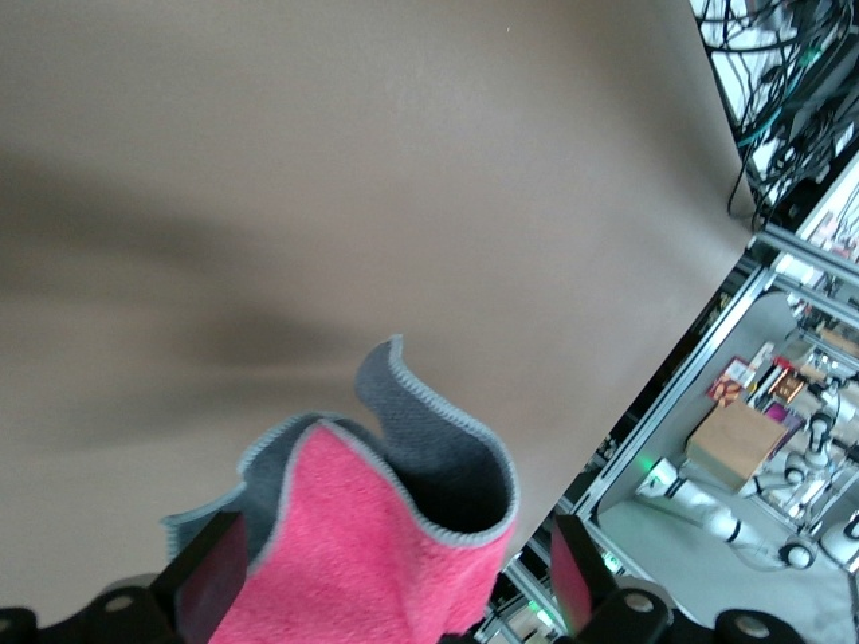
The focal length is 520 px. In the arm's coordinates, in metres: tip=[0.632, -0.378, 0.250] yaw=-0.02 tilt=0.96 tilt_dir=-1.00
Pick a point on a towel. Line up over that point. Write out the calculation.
Towel: at (383, 535)
Going straight down, the gripper lands at: (136, 192)
Gap right in the picture ≈ 0.000 m
Gap up in the picture ≈ -0.044 m
Picture right, in the arm's axes = (cos(yaw), sin(yaw)) = (cos(-0.02), sin(-0.02)) = (1.000, -0.020)
Picture up, in the arm's axes = (-sin(yaw), cos(yaw)) = (0.020, 1.000)
Move = gap right × picture right + gap up × picture up = 0.000 × (1.000, -0.020) + (-0.044) × (0.020, 1.000) = (-0.001, -0.044) m
New position = tip + move = (0.632, -0.378) + (-0.001, -0.044) = (0.631, -0.422) m
Length of the move = √((-0.001)² + (-0.044)²) = 0.044 m
Already lined up (within 0.02 m)? 0.044 ≥ 0.02, so no
